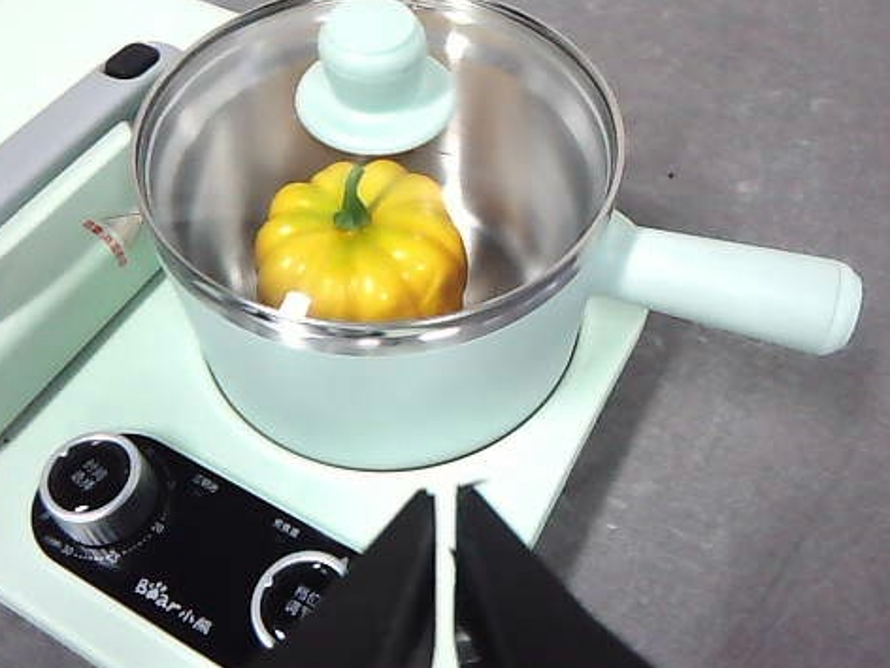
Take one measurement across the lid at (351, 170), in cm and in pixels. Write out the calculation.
Physical size ~ 15.5 cm
Opposite edges: (142, 202), (621, 130)
Size in pixels = sqrt((621 - 142)**2 + (202 - 130)**2) = 484 px
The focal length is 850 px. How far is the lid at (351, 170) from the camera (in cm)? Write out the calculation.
Distance = focal length * physical size / size in pixels = 850 * 15.5 / 484 = 27.2 cm
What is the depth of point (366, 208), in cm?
31.0
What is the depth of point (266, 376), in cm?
26.6
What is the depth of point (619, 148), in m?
0.271
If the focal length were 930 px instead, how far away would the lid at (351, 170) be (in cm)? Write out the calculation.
Distance = focal length * physical size / size in pixels = 930 * 15.5 / 484 = 29.8 cm
